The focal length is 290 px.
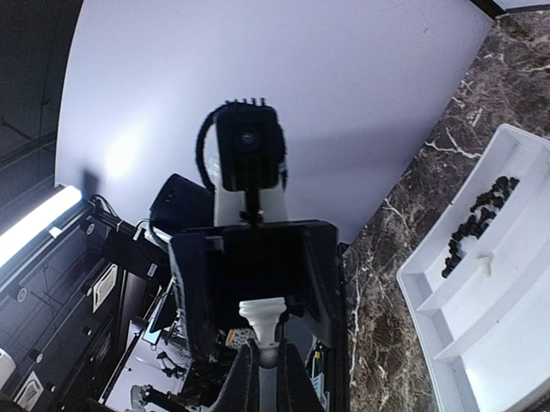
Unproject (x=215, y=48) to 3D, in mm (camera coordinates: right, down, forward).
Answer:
(-116, -356, 590)

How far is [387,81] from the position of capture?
57.1 centimetres

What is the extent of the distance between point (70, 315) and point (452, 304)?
481.0 cm

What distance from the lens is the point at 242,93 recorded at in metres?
0.632

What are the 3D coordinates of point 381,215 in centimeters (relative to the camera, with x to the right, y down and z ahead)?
(26.0, 1.9, 63.8)

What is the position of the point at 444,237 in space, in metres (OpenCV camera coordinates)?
(0.253, 0.043, 0.366)

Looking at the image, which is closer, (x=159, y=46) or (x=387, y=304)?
(x=387, y=304)

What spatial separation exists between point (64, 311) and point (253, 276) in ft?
15.196

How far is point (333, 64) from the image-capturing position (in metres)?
0.576

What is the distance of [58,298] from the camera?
129.03 inches

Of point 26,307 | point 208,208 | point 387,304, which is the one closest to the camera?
point 208,208

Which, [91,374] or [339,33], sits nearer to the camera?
[339,33]

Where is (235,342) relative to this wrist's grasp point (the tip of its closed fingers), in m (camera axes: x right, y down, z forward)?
(-0.103, 0.396, 0.802)

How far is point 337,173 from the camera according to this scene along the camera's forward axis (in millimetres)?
690

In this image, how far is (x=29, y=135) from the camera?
7.371ft

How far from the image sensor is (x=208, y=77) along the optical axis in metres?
0.625

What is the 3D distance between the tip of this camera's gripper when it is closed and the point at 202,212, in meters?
0.178

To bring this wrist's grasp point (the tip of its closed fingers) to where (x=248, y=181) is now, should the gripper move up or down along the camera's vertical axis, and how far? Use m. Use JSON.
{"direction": "up", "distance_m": 0.067}

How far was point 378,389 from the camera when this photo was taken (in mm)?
356

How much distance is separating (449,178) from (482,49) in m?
0.308

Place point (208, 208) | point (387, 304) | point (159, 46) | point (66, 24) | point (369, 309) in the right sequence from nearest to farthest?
point (208, 208) < point (387, 304) < point (369, 309) < point (159, 46) < point (66, 24)

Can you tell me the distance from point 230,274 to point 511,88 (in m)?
0.495

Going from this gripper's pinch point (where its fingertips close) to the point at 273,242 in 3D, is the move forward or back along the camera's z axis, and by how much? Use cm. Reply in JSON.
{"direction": "forward", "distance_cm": 8.8}

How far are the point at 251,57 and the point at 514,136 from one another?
53.0cm

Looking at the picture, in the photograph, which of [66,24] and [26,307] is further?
[26,307]

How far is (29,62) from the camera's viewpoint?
1.861 metres

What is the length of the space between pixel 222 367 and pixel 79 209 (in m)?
2.980
